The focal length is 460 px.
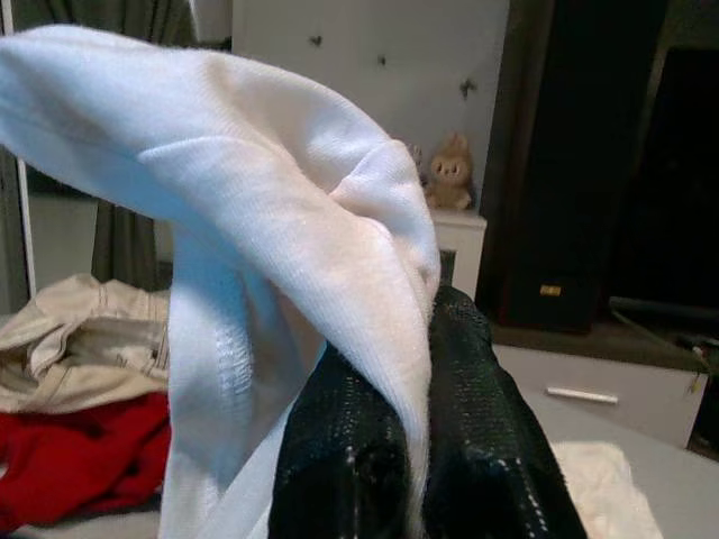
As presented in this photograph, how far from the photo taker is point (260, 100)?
83 millimetres

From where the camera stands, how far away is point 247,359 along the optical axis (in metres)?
0.099

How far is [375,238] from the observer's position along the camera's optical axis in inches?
2.88

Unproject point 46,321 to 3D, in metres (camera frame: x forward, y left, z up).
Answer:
(0.515, 0.360, -0.064)

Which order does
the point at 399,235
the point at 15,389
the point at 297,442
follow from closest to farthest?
the point at 297,442, the point at 399,235, the point at 15,389

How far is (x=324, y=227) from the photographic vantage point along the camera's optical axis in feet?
0.219

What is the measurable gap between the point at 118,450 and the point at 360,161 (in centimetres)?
41.5

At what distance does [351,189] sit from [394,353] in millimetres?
44

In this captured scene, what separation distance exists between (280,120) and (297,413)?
2.20 inches

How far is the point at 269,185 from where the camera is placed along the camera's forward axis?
0.066m

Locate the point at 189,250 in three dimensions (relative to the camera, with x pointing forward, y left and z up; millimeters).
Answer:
(99, 38, 3)

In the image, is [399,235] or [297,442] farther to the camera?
[399,235]

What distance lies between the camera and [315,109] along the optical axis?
9.3cm

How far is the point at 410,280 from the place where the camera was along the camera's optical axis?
0.074 m

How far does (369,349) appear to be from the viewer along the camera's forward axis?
0.060 meters

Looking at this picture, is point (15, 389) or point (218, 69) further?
point (15, 389)

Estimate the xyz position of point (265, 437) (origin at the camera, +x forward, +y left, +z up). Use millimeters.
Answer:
(99, 21, -38)

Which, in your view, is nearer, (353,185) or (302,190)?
(302,190)

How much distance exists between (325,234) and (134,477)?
418 mm

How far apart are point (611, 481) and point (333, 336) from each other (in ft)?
1.784

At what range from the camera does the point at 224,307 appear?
98 millimetres

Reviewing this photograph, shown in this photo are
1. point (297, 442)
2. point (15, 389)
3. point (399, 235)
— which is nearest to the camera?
point (297, 442)

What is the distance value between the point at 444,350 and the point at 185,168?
0.155ft
